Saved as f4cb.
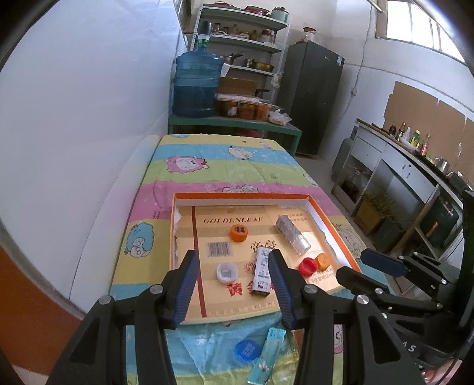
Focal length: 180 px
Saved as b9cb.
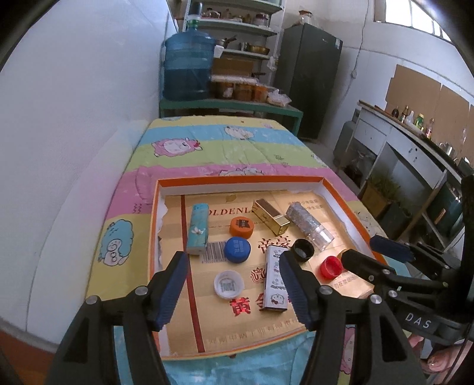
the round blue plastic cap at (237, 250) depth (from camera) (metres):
0.20
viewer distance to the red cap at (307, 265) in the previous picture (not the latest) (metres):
0.28
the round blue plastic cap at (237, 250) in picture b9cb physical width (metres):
0.03
